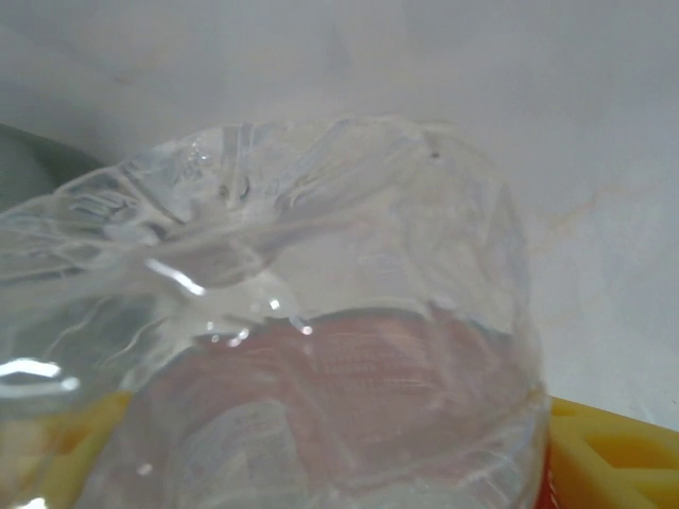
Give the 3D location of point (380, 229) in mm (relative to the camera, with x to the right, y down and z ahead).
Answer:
(16, -9, 154)

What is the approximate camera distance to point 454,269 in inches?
6.09

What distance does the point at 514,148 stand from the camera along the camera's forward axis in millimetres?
220

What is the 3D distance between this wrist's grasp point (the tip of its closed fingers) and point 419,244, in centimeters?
7.7

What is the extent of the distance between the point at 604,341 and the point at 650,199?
0.076m

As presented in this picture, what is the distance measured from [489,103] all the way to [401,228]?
0.372 feet

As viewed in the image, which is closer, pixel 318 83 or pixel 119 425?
pixel 119 425

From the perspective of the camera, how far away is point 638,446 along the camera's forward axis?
0.210 feet

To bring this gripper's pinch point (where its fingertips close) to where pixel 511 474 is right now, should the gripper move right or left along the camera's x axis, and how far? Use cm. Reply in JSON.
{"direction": "right", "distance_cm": 2.3}

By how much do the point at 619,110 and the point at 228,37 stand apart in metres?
0.222

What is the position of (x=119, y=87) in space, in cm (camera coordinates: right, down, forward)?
(-14.3, -11.0, 27.1)

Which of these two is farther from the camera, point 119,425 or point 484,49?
point 484,49

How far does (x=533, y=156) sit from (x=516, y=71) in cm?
4.6

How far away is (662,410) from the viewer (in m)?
0.210

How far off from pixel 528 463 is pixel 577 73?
217 mm

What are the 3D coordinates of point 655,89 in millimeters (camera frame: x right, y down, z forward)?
(157, -82, 204)

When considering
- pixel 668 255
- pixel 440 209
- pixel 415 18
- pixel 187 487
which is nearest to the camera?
pixel 187 487

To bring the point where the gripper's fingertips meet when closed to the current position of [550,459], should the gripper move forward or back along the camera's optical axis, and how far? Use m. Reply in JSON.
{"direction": "back", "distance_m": 0.032}

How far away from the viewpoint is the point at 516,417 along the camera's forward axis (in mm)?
74

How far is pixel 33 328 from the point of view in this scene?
0.450 ft

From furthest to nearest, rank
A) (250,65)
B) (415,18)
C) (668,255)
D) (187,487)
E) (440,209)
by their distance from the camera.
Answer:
1. (250,65)
2. (415,18)
3. (668,255)
4. (440,209)
5. (187,487)

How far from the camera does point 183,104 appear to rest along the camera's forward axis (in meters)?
0.262

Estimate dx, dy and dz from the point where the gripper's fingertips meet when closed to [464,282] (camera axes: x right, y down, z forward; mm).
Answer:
(46, -23, 61)

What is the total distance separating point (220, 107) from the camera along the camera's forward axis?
25.6 cm

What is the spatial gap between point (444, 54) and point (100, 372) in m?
0.220

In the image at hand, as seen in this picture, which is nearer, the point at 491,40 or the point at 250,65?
the point at 491,40

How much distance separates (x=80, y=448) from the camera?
61 mm
